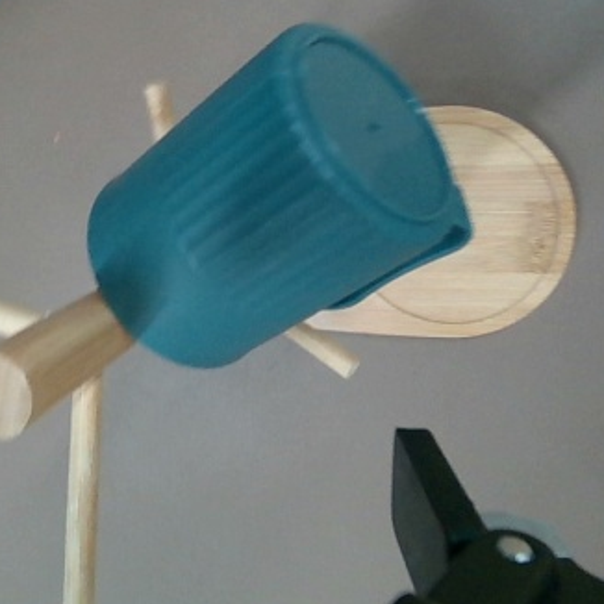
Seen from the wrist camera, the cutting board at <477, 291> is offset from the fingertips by 15.7cm to the right.
